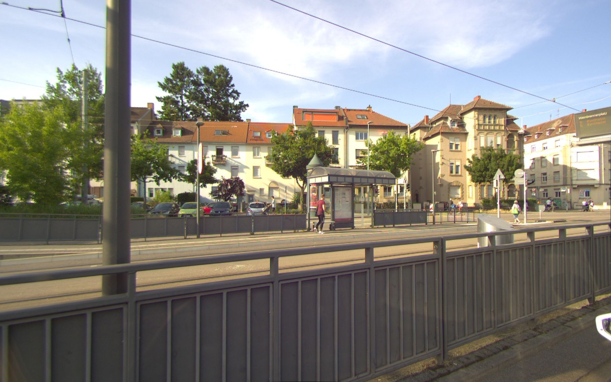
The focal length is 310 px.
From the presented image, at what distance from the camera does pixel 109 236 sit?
1127cm

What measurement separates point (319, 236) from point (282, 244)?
1.87 meters

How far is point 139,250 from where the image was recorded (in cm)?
921

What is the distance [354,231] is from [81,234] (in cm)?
1011

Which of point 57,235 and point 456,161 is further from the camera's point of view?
point 456,161

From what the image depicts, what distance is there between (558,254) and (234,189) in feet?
132

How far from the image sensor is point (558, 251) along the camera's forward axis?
11.6 feet

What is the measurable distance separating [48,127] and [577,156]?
79734 mm

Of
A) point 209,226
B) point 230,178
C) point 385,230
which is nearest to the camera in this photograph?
point 209,226

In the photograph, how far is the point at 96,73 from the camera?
1359mm

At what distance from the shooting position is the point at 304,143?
3612 cm

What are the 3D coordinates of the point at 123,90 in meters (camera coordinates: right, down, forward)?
(-0.85, -0.45, 1.44)

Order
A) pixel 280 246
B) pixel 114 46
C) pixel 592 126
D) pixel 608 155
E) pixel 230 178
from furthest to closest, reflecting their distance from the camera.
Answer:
1. pixel 608 155
2. pixel 230 178
3. pixel 280 246
4. pixel 592 126
5. pixel 114 46

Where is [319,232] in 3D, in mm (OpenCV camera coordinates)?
(474, 1574, 13164)

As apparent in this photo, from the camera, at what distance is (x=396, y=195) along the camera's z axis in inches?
1907

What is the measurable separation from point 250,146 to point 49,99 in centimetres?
2409

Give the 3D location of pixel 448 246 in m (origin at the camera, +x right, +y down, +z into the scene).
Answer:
(4.65, 1.68, 10.33)

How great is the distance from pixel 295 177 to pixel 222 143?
14921 mm

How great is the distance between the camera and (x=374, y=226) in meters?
16.4

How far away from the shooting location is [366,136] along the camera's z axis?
5027cm

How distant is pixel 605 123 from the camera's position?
747 cm

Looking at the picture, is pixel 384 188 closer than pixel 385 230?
No

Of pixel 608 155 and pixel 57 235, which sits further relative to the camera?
pixel 608 155
